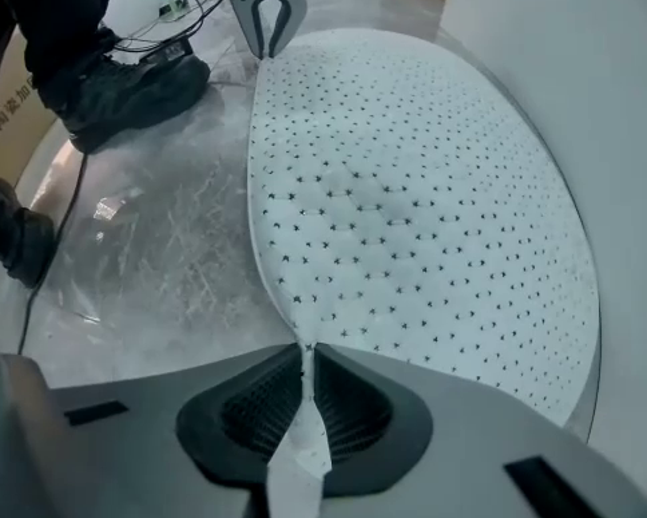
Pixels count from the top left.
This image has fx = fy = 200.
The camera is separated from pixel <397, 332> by 5 in.
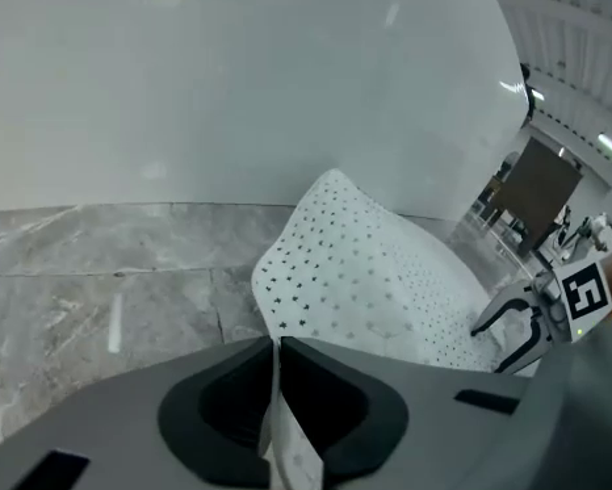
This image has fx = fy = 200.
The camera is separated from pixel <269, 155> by 10 in.
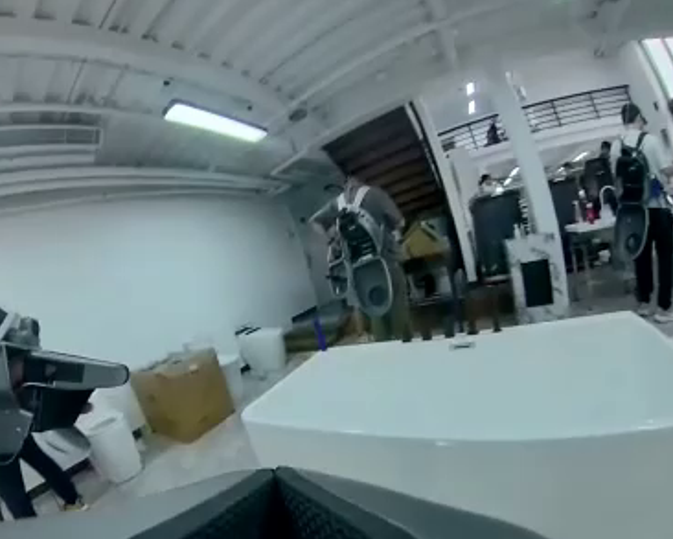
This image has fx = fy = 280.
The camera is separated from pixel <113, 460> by 49 in.
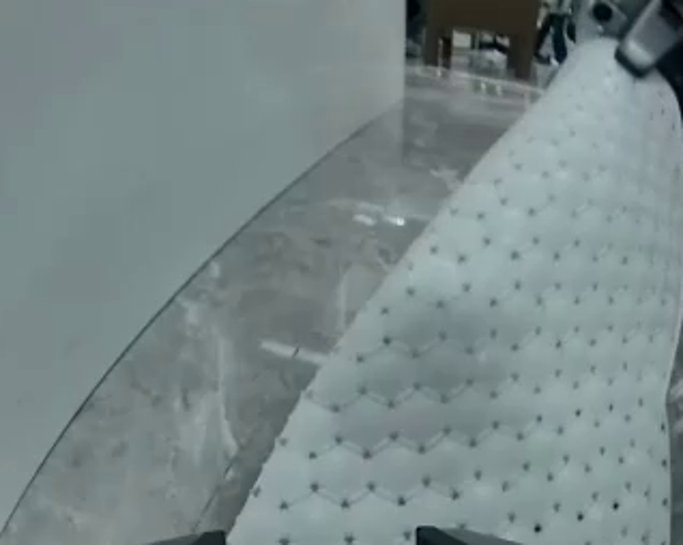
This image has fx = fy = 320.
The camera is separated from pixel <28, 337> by 5 in.
